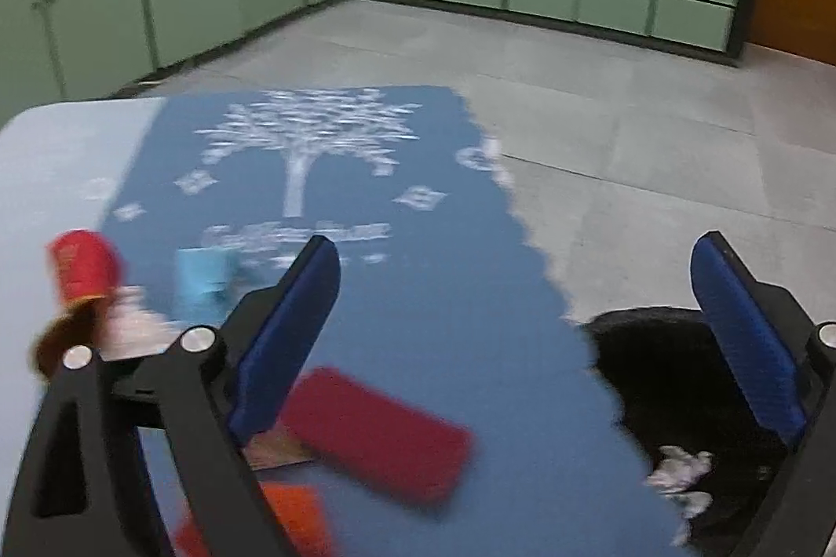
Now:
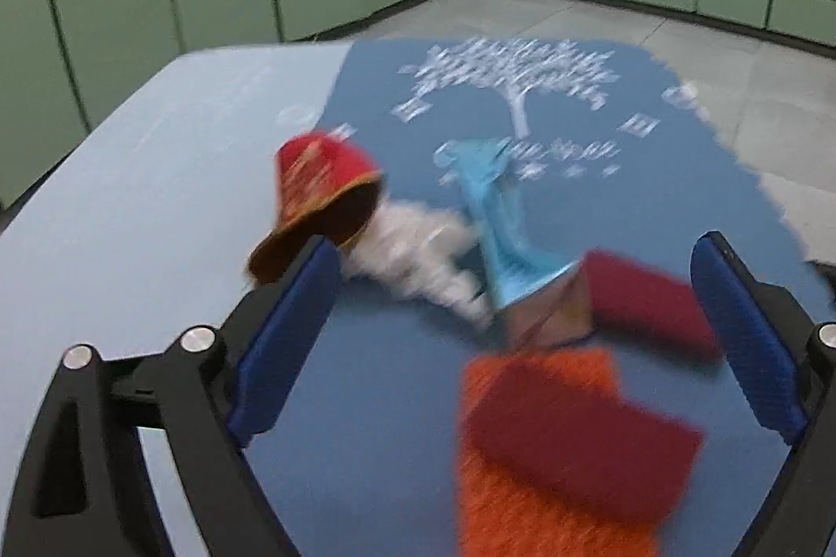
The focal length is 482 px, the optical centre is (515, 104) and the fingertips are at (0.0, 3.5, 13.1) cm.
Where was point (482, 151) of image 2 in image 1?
[206, 259]
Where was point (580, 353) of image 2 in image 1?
[292, 486]
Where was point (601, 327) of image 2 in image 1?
[322, 455]
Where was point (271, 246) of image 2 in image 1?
[40, 349]
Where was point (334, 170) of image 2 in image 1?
[85, 276]
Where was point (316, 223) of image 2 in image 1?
[68, 334]
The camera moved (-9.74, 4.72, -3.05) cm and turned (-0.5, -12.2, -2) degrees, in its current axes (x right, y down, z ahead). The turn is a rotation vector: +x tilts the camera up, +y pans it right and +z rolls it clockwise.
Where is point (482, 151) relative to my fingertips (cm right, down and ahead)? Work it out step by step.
Same point in image 1: (206, 259)
Lens distortion: too large to triangulate
Estimated depth ≈ 26.4 cm
Right of the camera = (x − centre x) × depth ÷ focal length = (482 − 515) × 26.4 ÷ 482 = -1.8 cm
Down from the camera = (y − centre y) × depth ÷ focal length = (151 − 104) × 26.4 ÷ 482 = 2.6 cm
Offset = (right, down, depth) − fingertips = (-1.8, 2.6, 26.4) − (0.0, 3.5, 13.1) = (-1.8, -0.9, 13.3) cm
If I closed now, would that point be between the fingertips? no
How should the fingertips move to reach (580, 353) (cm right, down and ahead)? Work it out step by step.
Same point in image 1: (292, 486)
Lens distortion: too large to triangulate
Estimated depth ≈ 17.8 cm
Right of the camera ≈ 2.7 cm
Down from the camera ≈ 10.3 cm
Offset = (right, down, depth) − fingertips = (2.7, 10.3, 17.8) − (0.0, 3.5, 13.1) = (2.7, 6.8, 4.7) cm
If I closed now, would that point be between the fingertips? no
